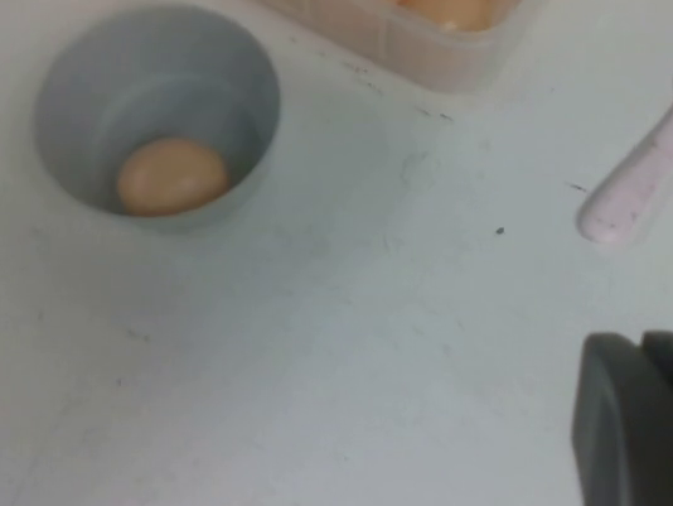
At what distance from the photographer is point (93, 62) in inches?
15.99

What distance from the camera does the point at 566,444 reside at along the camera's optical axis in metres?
0.354

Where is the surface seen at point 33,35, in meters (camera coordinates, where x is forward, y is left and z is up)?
(0.454, 0.179, 0.129)

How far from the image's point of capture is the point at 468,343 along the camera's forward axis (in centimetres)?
37.3

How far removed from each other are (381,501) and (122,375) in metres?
0.139

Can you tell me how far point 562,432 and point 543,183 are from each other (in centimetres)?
12.8

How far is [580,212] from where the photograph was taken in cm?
39.3

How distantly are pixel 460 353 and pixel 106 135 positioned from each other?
220 millimetres

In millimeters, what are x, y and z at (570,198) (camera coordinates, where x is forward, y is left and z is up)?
(396, -122, 28)

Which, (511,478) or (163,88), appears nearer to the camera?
(511,478)

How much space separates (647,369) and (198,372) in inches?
11.85

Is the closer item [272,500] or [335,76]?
[272,500]

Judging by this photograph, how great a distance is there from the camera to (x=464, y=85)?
409 millimetres

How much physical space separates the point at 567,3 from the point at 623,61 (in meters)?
0.049

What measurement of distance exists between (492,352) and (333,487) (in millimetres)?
99

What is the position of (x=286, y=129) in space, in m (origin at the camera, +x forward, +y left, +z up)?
(0.421, 0.028, 0.069)

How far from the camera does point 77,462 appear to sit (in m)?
0.364

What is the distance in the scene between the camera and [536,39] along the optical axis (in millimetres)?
433

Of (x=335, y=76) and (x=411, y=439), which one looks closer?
(x=411, y=439)

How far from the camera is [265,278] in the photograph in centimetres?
39.1

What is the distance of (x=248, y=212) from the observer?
40.3 cm
